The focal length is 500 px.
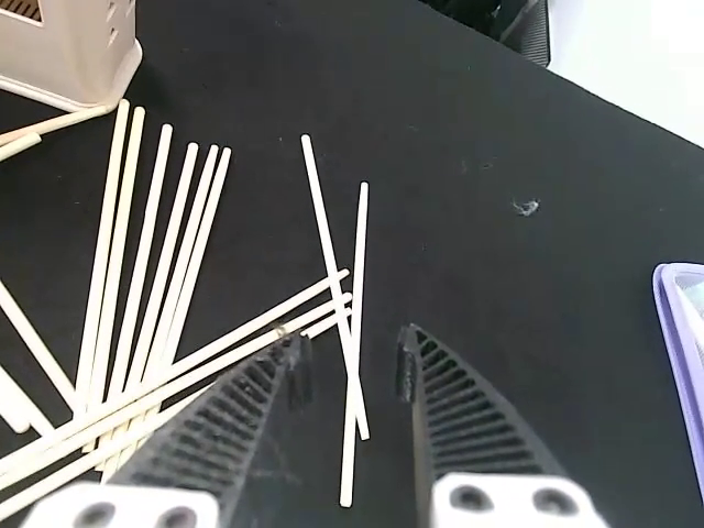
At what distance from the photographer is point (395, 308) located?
296 millimetres

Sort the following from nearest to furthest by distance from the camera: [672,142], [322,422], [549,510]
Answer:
[549,510], [322,422], [672,142]

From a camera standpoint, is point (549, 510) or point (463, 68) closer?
point (549, 510)

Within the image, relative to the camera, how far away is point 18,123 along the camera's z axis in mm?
267

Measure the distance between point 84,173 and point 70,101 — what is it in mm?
47

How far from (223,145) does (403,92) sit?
140mm

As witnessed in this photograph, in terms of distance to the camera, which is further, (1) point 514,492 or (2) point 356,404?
(2) point 356,404

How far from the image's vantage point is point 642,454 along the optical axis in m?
0.32

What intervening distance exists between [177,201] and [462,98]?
0.23m

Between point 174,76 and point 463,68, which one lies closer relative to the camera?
point 174,76

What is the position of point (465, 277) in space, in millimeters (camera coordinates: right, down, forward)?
(77, 13, 322)

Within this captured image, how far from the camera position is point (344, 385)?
27.0 cm

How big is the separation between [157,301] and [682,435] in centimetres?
34.7

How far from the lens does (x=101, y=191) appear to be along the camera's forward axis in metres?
0.27

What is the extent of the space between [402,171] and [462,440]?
0.855 ft

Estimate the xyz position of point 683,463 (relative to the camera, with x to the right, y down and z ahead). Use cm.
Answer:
(22.3, 13.6, 32.9)

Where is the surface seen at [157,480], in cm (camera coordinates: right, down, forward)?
(-3.2, 3.7, 8.4)

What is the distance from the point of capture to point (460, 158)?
14.01 inches

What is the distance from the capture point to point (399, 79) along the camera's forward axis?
1.195 ft

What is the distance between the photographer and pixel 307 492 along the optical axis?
24.5cm

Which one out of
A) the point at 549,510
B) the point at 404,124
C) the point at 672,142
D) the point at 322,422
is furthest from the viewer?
the point at 672,142

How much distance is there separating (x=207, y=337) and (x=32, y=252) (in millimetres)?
93

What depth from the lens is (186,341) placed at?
25.1cm
